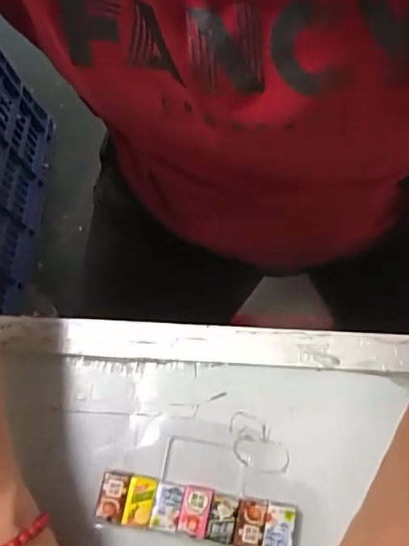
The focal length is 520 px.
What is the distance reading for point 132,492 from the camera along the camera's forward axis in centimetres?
31.7

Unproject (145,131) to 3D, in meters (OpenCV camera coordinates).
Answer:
(-0.033, -0.080, 0.296)

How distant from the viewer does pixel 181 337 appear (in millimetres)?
352

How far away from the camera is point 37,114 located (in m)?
1.213

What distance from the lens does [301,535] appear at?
0.303 m

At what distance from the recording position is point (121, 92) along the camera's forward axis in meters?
0.263

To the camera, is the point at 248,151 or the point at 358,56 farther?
the point at 248,151

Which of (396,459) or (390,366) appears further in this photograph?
(390,366)

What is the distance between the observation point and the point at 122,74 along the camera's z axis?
25.2 cm

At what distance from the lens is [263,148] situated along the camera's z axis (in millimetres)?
272

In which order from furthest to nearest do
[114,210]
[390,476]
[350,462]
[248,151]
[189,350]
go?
1. [114,210]
2. [189,350]
3. [350,462]
4. [248,151]
5. [390,476]

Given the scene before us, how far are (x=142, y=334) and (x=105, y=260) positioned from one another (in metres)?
0.151

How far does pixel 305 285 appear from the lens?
21.90 inches

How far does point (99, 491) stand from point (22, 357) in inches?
4.19

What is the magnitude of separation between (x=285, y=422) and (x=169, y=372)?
0.081 metres

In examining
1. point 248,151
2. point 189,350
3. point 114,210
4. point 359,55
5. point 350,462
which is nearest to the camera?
point 359,55

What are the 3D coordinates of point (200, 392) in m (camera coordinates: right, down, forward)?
(-0.001, 0.077, 0.340)

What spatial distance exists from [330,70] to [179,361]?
0.207 meters

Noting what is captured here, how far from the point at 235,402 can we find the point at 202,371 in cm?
2.9

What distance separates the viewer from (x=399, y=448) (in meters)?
0.242

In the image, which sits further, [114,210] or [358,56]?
[114,210]

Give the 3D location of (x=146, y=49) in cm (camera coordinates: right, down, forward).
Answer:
(-2.6, -10.3, 23.8)

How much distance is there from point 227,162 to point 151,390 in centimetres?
15.4
